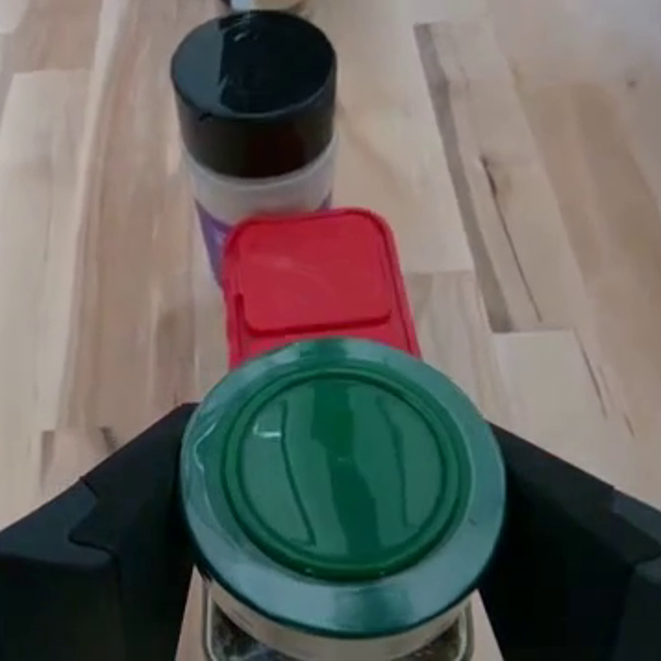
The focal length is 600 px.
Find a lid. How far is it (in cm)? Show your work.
Pixel: (256, 58)
Edge pixels: (176, 95), (334, 95)
Apparent size = 334 - 176 = 158 px
True size ≈ 4.1 cm
Depth = focal length * true size / apparent size = 600 * 4.1 / 158 = 15.6 cm
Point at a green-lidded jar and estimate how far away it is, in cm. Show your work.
Pixel: (341, 473)
Edge pixels: (182, 499), (502, 499)
Apparent size = 502 - 182 = 320 px
True size ≈ 4.1 cm
Depth = focal length * true size / apparent size = 600 * 4.1 / 320 = 7.7 cm
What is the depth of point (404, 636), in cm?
7.0
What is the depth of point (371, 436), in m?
0.083
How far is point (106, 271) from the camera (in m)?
0.264
